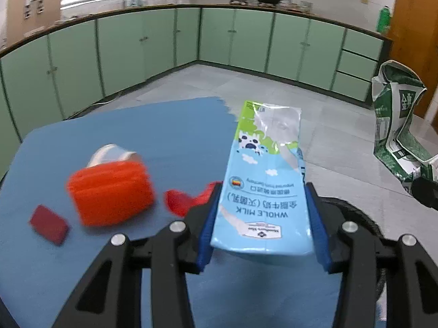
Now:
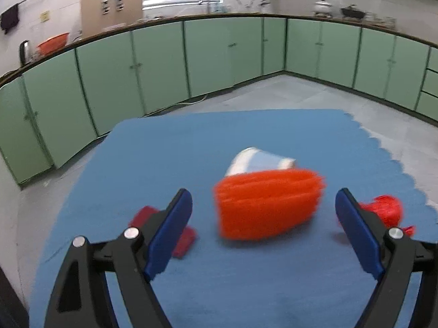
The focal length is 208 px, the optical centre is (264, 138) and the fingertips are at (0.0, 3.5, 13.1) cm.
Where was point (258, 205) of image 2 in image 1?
[90, 194]
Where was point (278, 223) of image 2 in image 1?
[114, 210]
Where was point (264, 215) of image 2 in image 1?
[99, 204]
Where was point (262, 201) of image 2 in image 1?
[93, 191]
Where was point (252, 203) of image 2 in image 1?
[87, 193]
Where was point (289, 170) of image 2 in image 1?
[120, 162]
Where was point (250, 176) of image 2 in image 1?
[87, 169]
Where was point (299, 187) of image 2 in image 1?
[120, 176]
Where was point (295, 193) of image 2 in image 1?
[117, 182]
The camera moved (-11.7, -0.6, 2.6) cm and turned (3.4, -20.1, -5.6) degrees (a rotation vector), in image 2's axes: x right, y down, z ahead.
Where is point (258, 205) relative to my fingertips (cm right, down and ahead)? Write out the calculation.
Same point in image 1: (90, 194)
Lens distortion: too large to triangulate
Estimated depth ≈ 17.5 cm
Right of the camera ≈ -0.6 cm
Down from the camera ≈ 5.9 cm
Offset = (right, down, depth) − fingertips = (-0.6, 5.9, 17.5) − (0.0, 3.5, 13.1) = (-0.6, 2.4, 4.4) cm
Between the fingers? no
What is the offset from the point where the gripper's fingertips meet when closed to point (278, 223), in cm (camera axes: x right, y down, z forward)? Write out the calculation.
Same point in image 1: (114, 210)
Lens distortion: too large to triangulate
Estimated depth ≈ 18.6 cm
Right of the camera ≈ 1.3 cm
Down from the camera ≈ 8.1 cm
Offset = (right, down, depth) − fingertips = (1.3, 8.1, 18.6) − (0.0, 3.5, 13.1) = (1.3, 4.6, 5.5) cm
Between the fingers? no
